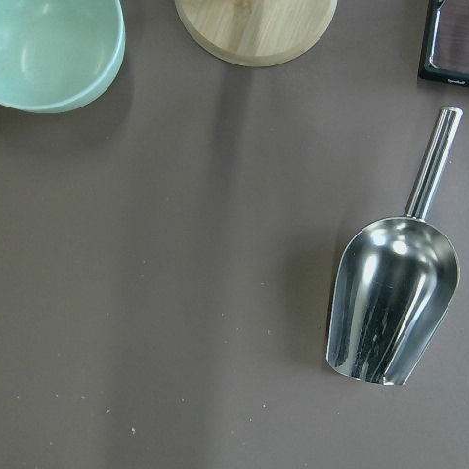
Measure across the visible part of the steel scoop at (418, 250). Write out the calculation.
Physical size ≈ 8.1 cm
Edges: (368, 225), (458, 270)
Apparent size = sqrt((458 - 368)^2 + (270 - 225)^2) = 101 px
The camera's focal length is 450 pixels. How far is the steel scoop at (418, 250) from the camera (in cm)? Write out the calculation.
Distance = focal length * physical size / apparent size = 450 * 8.1 / 101 = 36.1 cm
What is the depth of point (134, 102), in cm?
40.7
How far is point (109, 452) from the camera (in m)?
0.39
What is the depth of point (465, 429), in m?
0.40
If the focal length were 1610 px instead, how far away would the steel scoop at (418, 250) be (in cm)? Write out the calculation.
Distance = focal length * physical size / apparent size = 1610 * 8.1 / 101 = 129.1 cm
